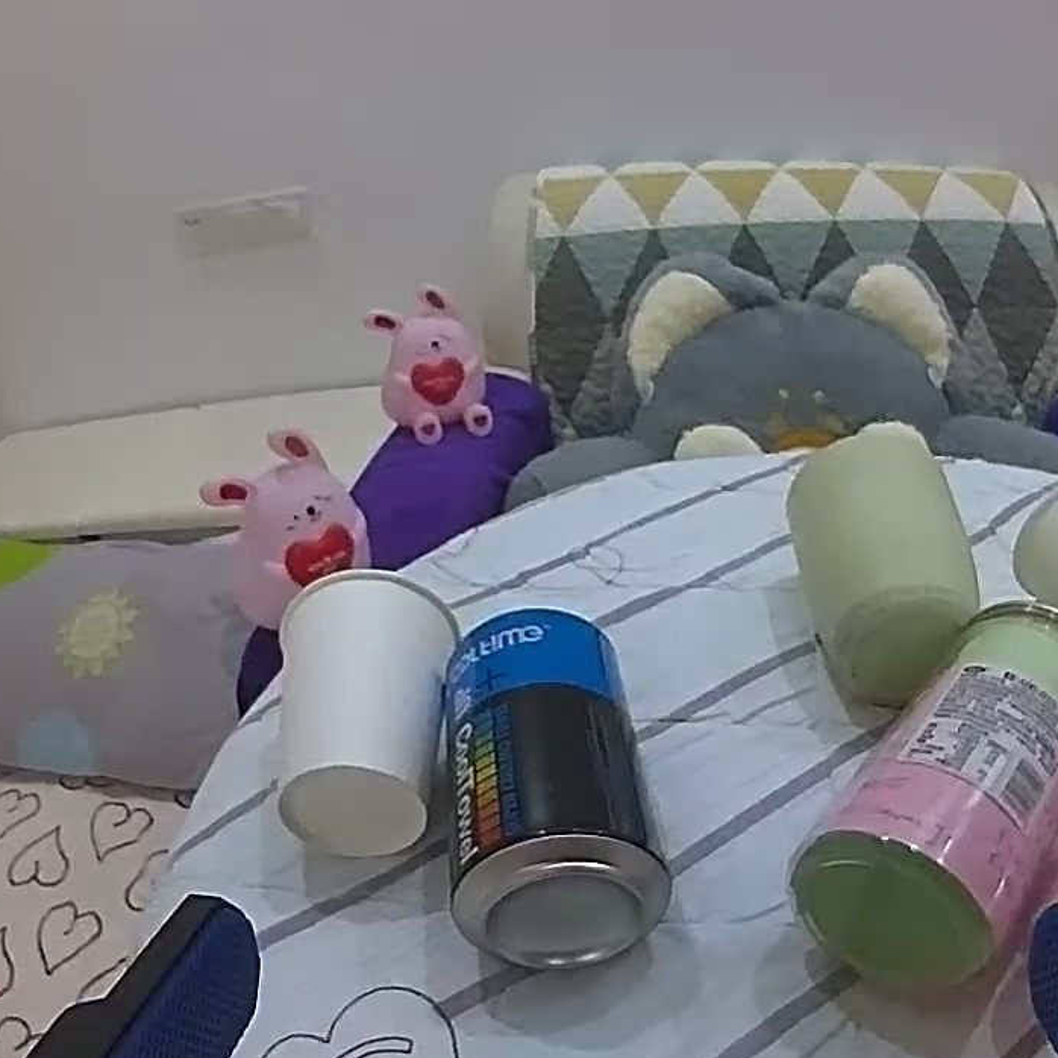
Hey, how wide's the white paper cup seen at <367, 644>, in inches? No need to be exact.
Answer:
about 2 inches
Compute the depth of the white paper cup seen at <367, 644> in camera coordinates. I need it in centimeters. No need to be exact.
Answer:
about 32 centimeters
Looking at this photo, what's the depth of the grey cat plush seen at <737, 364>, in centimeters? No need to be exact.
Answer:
about 96 centimeters
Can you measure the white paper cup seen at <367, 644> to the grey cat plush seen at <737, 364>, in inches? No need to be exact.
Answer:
about 29 inches
